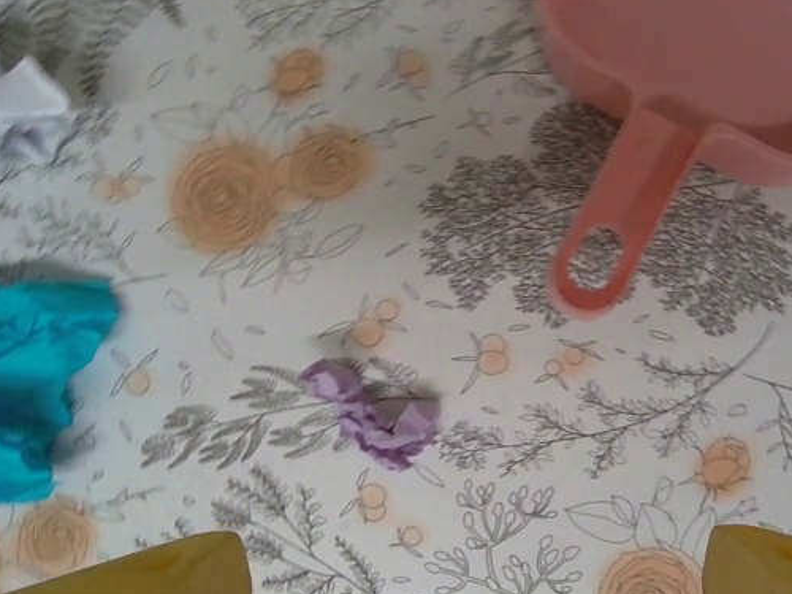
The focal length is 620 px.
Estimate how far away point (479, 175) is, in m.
0.237
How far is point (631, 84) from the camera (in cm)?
20.5
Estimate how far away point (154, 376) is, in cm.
23.3
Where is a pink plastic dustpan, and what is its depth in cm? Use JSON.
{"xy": [750, 38], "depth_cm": 23.8}
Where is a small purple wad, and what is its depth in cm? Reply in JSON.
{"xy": [377, 414], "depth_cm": 21.8}
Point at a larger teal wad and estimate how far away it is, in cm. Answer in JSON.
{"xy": [21, 379], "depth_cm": 22.1}
